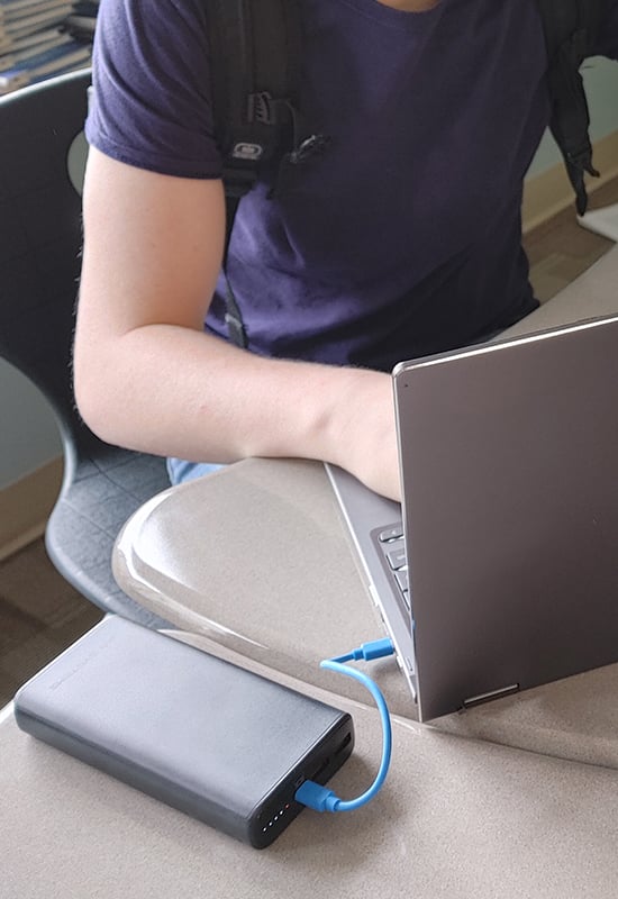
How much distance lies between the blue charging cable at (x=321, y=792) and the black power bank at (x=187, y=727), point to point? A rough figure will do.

The distance separating the blue charging cable at (x=321, y=792) and the black power bank at (x=187, y=727) is roughly 8 cm.

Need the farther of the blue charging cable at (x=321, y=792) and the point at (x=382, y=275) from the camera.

In this photo, of the blue charging cable at (x=321, y=792) and the point at (x=382, y=275), the more distant one is the point at (x=382, y=275).

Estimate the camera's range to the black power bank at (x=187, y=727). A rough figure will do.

The distance between the lens and the black power bank at (x=187, y=727) is 86 cm.

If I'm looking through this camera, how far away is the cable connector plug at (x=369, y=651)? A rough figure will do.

From the viewpoint of this photo, the cable connector plug at (x=369, y=651) is 91 cm away.

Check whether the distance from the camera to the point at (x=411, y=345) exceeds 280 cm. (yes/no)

No

